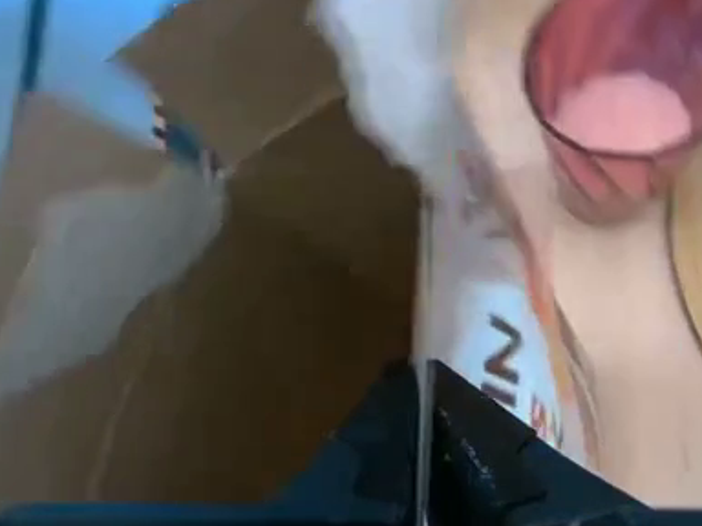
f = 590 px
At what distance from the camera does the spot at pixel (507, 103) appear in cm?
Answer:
42.3cm
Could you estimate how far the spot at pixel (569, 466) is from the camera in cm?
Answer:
6.5cm
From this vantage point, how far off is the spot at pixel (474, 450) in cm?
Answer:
6.9cm
